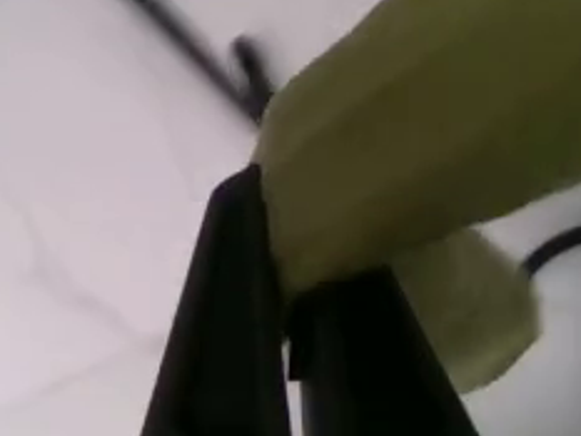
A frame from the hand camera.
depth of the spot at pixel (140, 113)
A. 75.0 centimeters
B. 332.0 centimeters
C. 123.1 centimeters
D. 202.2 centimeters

C. 123.1 centimeters

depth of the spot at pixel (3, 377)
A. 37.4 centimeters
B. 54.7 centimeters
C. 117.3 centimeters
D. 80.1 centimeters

C. 117.3 centimeters

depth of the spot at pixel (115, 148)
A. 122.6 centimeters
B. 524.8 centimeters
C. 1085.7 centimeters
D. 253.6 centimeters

A. 122.6 centimeters

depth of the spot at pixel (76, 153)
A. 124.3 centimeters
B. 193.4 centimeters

A. 124.3 centimeters

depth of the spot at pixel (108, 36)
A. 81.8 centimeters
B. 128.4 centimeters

B. 128.4 centimeters

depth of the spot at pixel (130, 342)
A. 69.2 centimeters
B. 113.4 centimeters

B. 113.4 centimeters

